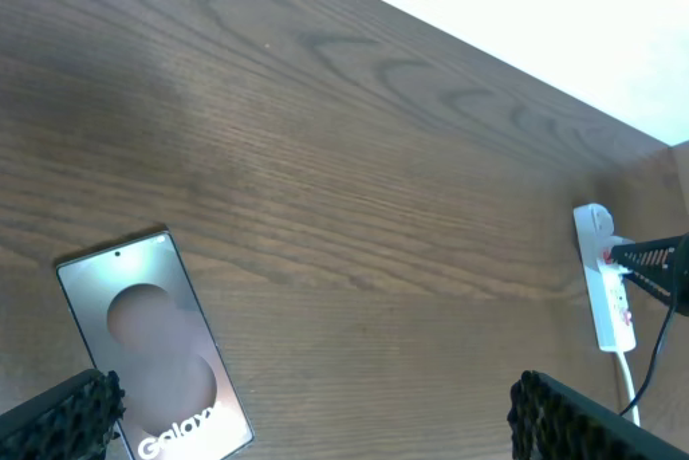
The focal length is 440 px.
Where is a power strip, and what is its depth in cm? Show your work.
Location: (595, 225)
Opposite edges: (597, 204), (624, 352)
Apparent size = √((624 - 597)² + (352 - 204)²) = 150 px
True size ≈ 20.5 cm
Depth = focal length × true size / apparent size = 440 × 20.5 / 150 = 60.1 cm
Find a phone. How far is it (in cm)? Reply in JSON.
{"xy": [136, 310], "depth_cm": 28.9}
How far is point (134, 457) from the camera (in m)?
0.269
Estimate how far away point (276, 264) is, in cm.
36.2
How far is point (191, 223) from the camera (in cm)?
33.3
